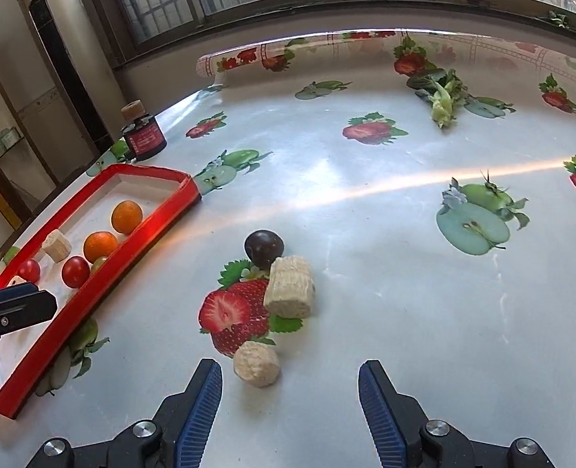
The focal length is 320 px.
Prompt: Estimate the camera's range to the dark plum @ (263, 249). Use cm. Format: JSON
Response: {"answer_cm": 22.0}

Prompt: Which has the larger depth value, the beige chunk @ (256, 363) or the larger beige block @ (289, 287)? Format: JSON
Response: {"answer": "larger beige block"}

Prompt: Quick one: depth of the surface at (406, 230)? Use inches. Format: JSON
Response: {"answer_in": 9.0}

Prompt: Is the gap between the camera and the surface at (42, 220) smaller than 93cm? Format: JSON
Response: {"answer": true}

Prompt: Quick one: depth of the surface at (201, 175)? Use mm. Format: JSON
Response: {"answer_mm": 366}

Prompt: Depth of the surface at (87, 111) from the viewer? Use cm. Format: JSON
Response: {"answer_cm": 159.3}

